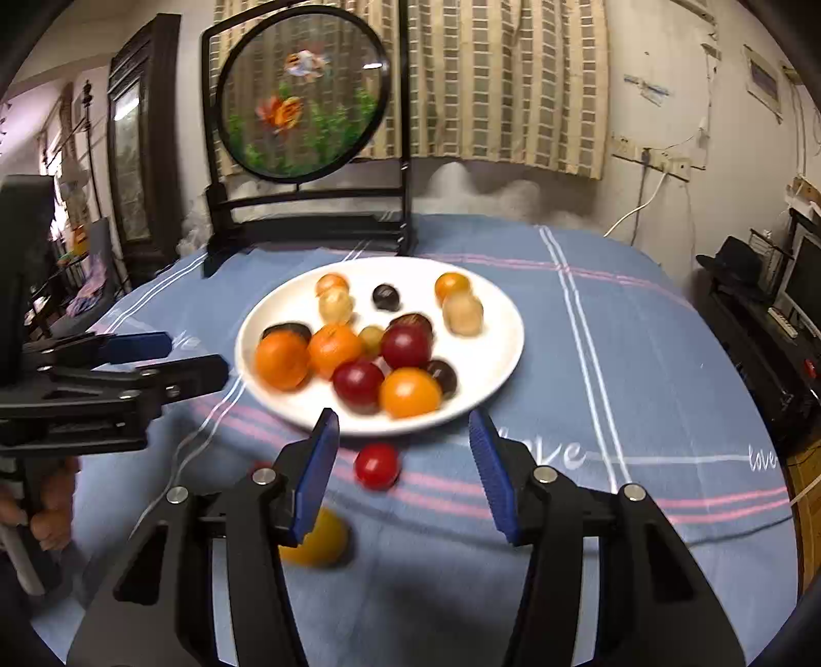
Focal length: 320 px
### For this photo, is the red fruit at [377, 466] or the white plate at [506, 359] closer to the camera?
red fruit

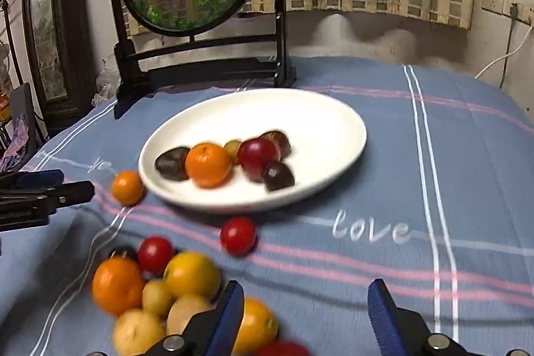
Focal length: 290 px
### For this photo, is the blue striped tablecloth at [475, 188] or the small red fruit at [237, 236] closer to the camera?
small red fruit

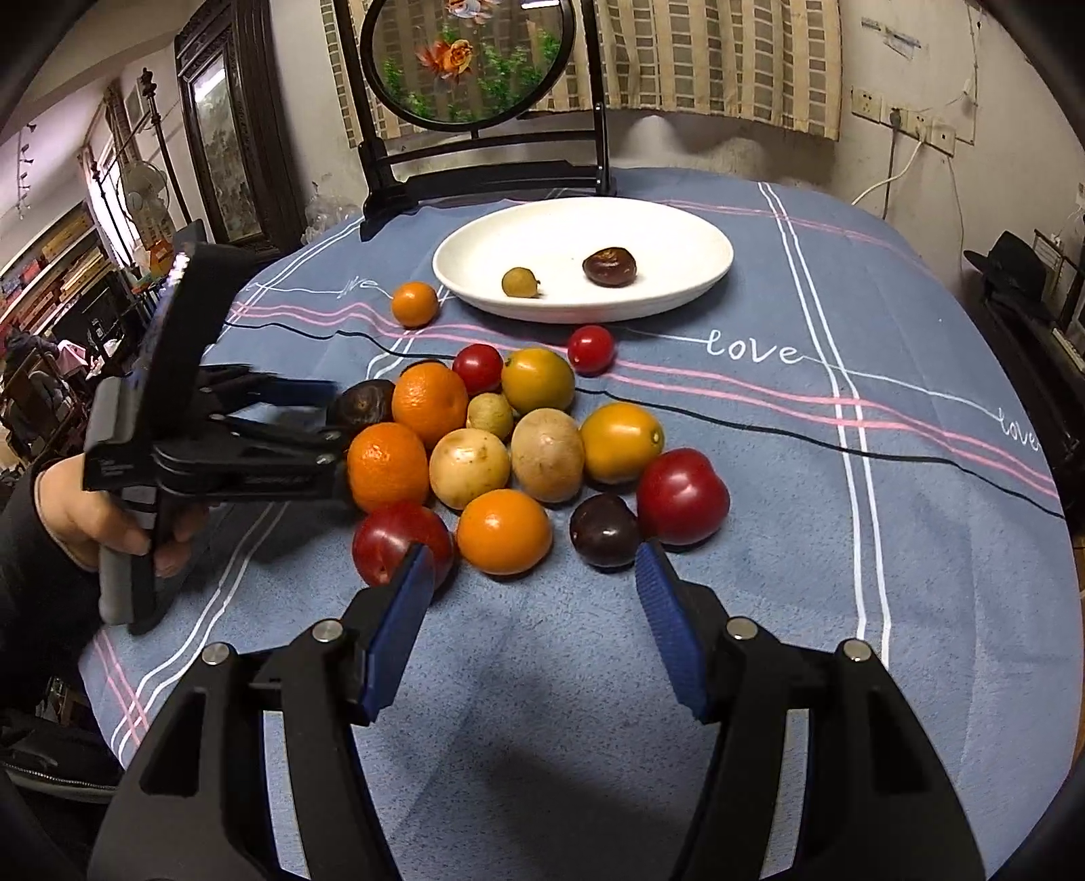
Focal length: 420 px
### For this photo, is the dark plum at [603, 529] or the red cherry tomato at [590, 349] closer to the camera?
dark plum

